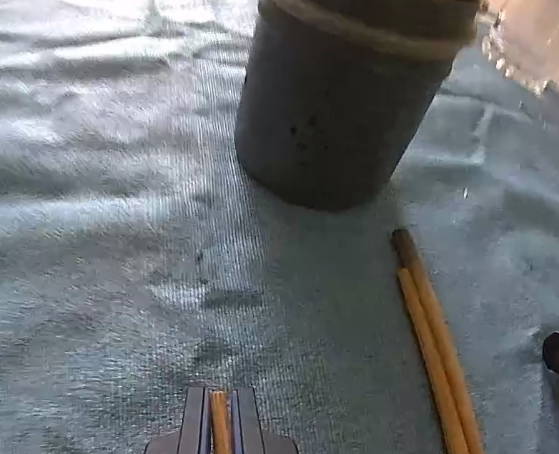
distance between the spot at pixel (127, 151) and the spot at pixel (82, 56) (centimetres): 8.6
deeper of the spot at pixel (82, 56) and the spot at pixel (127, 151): spot at pixel (82, 56)
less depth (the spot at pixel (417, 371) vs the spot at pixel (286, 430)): spot at pixel (286, 430)
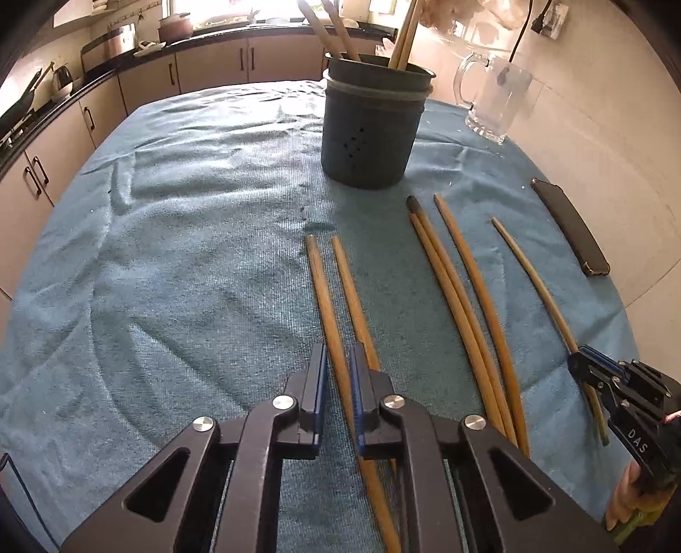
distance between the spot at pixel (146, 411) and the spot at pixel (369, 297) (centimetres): 14.5
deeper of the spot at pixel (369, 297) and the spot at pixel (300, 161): spot at pixel (300, 161)
